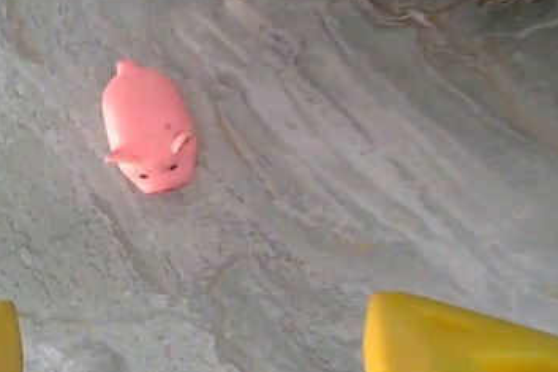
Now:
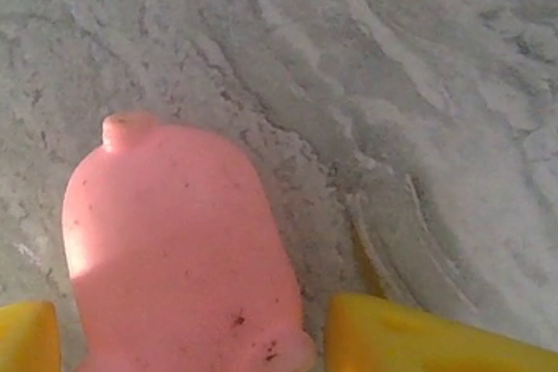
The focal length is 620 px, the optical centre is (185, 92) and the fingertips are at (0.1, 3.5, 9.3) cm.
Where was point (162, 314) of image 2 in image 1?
[140, 127]
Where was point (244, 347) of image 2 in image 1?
[171, 136]
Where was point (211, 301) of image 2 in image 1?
[158, 120]
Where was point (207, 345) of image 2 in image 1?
[157, 136]
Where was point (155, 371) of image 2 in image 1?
[137, 146]
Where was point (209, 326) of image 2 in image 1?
[157, 129]
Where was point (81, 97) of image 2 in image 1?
[105, 73]
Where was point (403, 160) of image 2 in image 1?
[236, 85]
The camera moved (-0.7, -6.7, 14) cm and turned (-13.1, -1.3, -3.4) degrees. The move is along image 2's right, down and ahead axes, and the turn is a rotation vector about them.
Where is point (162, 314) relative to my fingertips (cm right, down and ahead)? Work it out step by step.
Match in image 1: (140, 127)
Lens distortion: small
Without the rotation = (140, 127) rotated by (13.1, 1.3, 3.4) degrees = (156, -18)
Disparity in y = -18 − 314 = -332 px
Pixels from centre = -18 − 92 = -110 px
Depth = (focal length × move down − pixels from centre × move ahead) ÷ disparity = (620 × (-6.7) − (-110) × 14) ÷ (-332) = (-4154 − (-1540)) ÷ (-332) = -2614 ÷ (-332) = 7.9 cm
Right of the camera = (x − centre x) × depth ÷ focal length = (162 − 185) × 7.9 ÷ 620 = -0.3 cm
Down from the camera = (y − centre y) × depth ÷ focal length = (314 − 92) × 7.9 ÷ 620 = 2.8 cm
From the fingertips = (right, down, depth) − fingertips = (-0.3, 2.8, 7.9) − (0.1, 3.5, 9.3) = (-0.4, -0.7, -1.4) cm
Is that point where the fingertips would close? maybe
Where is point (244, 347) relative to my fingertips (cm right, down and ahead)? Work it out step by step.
Match in image 1: (171, 136)
Lens distortion: small
Without the rotation = (171, 136) rotated by (13.1, 1.3, 3.4) degrees = (187, -7)
Disparity in y = -7 − 347 = -354 px
Pixels from centre = -7 − 92 = -99 px
Depth = (focal length × move down − pixels from centre × move ahead) ÷ disparity = (620 × (-6.7) − (-99) × 14) ÷ (-354) = (-4154 − (-1386)) ÷ (-354) = -2768 ÷ (-354) = 7.8 cm
Right of the camera = (x − centre x) × depth ÷ focal length = (244 − 185) × 7.8 ÷ 620 = 0.7 cm
Down from the camera = (y − centre y) × depth ÷ focal length = (347 − 92) × 7.8 ÷ 620 = 3.2 cm
From the fingertips = (right, down, depth) − fingertips = (0.7, 3.2, 7.8) − (0.1, 3.5, 9.3) = (0.6, -0.3, -1.5) cm
Is that point where the fingertips would close? yes
